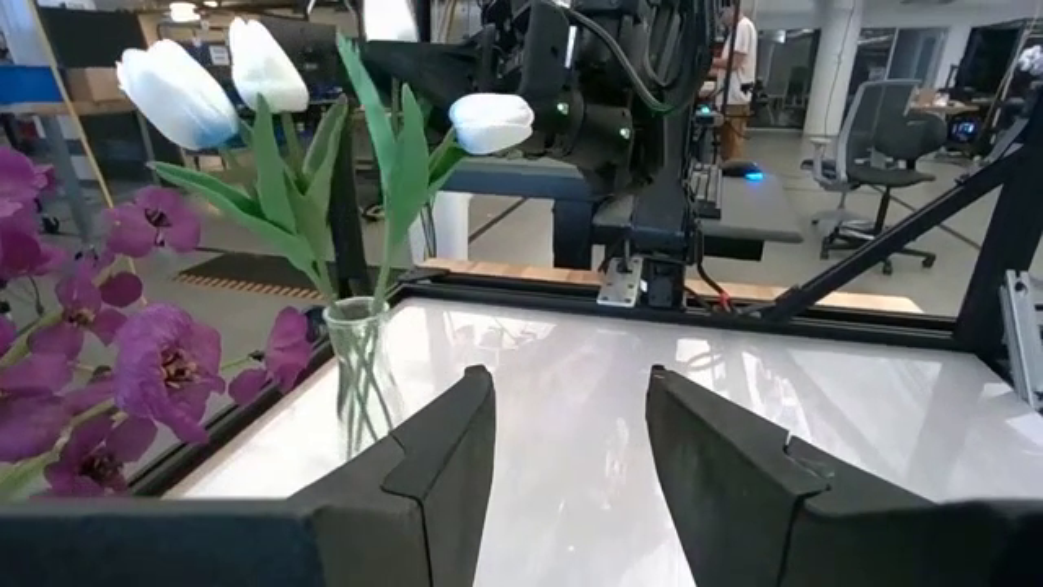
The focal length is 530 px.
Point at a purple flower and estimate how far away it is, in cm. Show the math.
Position in the image: (287, 351)
Edges: (250, 401), (306, 319)
Size in pixels = sqrt((306 - 250)**2 + (401 - 319)**2) = 99 px
Real size ~ 3.5 cm
Distance = focal length * real size / size in pixels = 530 * 3.5 / 99 = 18.7 cm
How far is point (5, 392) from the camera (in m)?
0.112
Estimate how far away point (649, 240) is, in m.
0.655
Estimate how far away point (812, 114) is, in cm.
423.5
